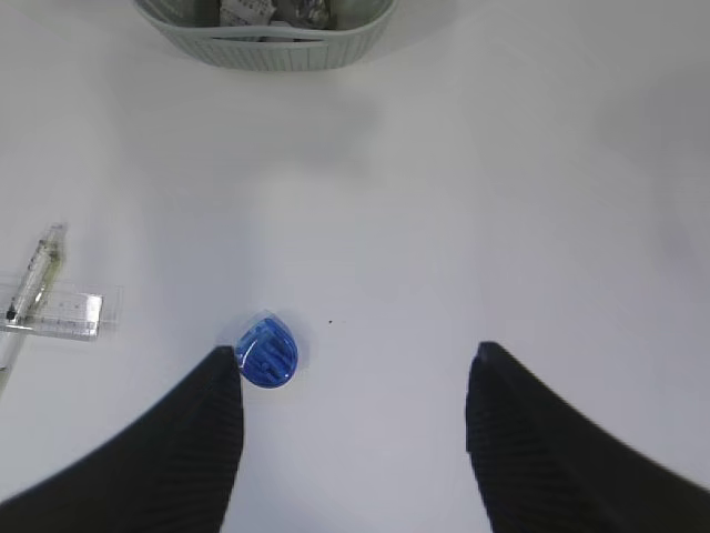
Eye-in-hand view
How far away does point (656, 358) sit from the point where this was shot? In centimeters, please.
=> ~38.0 centimeters
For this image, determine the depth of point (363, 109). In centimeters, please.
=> ~37.5 centimeters
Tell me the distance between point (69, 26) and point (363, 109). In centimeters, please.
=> ~20.3 centimeters
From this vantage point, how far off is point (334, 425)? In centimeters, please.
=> ~36.6 centimeters
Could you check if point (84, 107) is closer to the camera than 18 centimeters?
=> no
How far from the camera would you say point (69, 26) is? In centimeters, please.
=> ~36.6 centimeters
